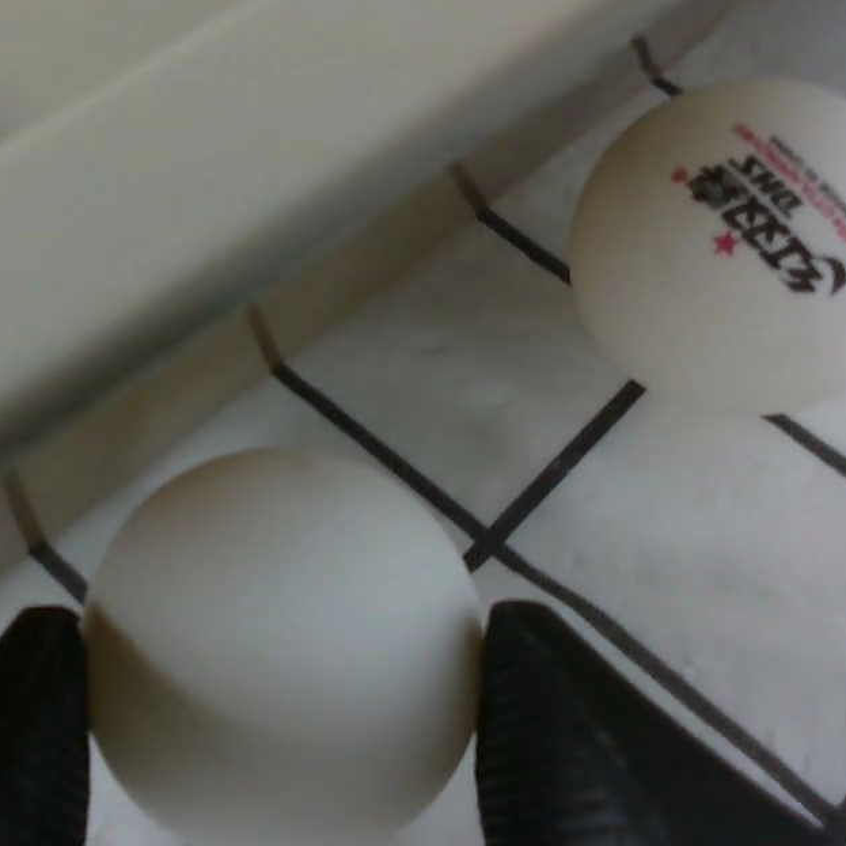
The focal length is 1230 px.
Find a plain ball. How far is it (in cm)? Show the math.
Position in the image: (754, 212)
Endpoints: (706, 407), (798, 83)
Apparent span = sqrt((798 - 706)^2 + (407 - 83)^2) = 337 px
Real span ≈ 3.8 cm
Depth = focal length * real span / apparent span = 1230 * 3.8 / 337 = 13.9 cm
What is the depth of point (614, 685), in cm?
9.8
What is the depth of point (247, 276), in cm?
6.6
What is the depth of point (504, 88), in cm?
7.1
